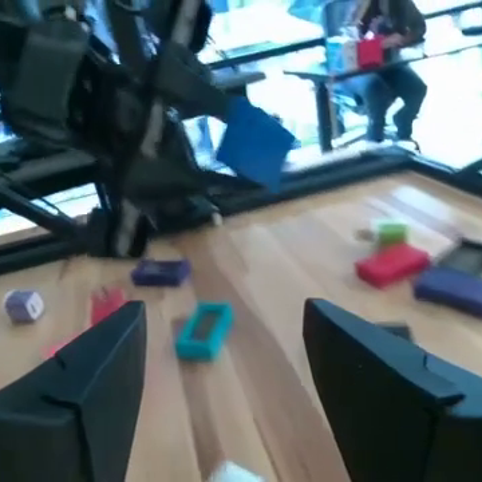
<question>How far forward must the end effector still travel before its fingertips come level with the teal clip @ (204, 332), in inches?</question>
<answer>Estimated 9 in.</answer>
